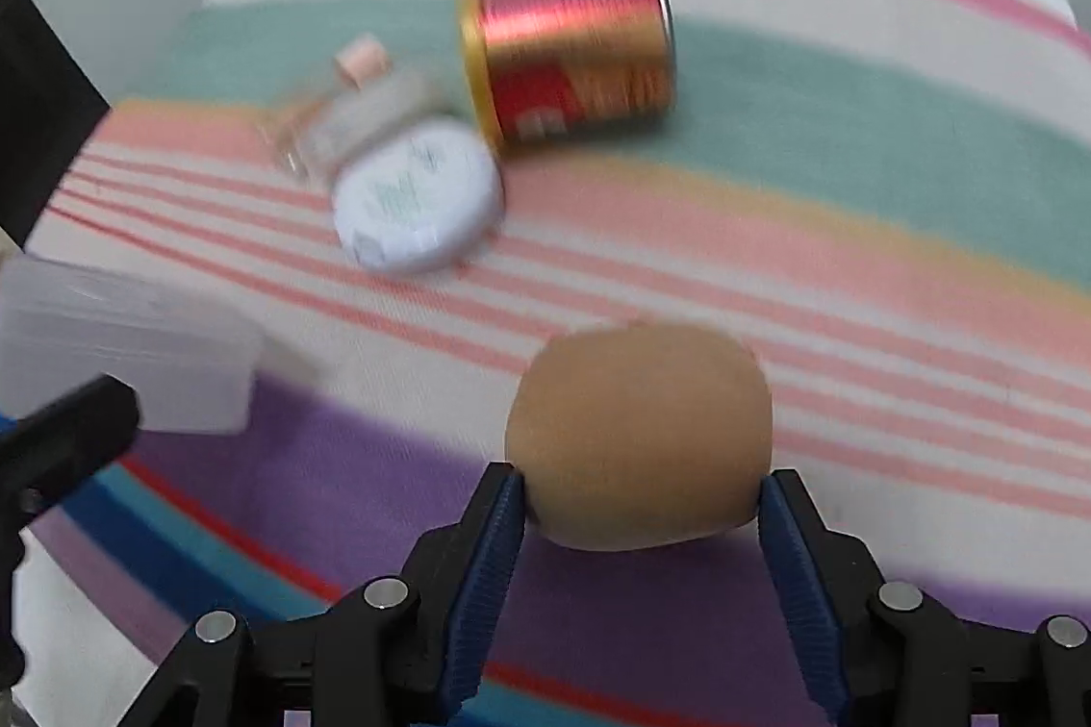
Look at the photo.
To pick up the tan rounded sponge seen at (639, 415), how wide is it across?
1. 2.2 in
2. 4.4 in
1
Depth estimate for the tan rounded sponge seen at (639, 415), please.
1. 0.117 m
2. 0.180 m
1
